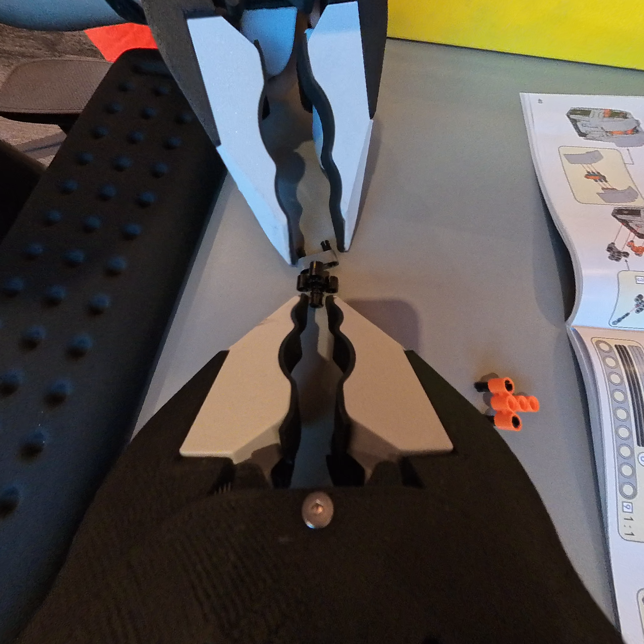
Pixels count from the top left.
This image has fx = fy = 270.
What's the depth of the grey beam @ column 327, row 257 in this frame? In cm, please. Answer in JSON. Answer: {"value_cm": 16.3}
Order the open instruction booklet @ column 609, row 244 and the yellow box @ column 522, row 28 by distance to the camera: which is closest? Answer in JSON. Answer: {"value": "open instruction booklet"}
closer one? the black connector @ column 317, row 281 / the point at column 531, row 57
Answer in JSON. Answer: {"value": "black connector @ column 317, row 281"}
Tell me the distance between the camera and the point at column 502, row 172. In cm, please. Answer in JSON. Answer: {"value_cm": 18.2}
